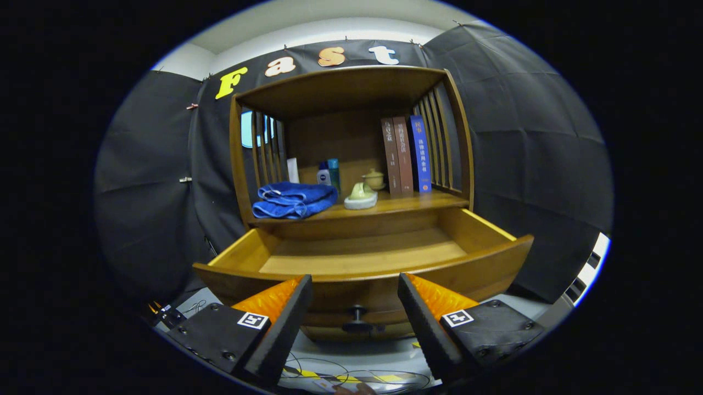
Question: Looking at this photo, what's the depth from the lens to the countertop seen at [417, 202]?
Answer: I'd estimate 15.7 in.

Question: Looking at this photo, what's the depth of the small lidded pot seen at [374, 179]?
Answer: I'd estimate 23.3 in.

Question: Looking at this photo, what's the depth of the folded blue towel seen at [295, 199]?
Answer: I'd estimate 15.9 in.

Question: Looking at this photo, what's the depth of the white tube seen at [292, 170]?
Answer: I'd estimate 23.9 in.

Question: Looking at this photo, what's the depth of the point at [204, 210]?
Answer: I'd estimate 38.5 in.

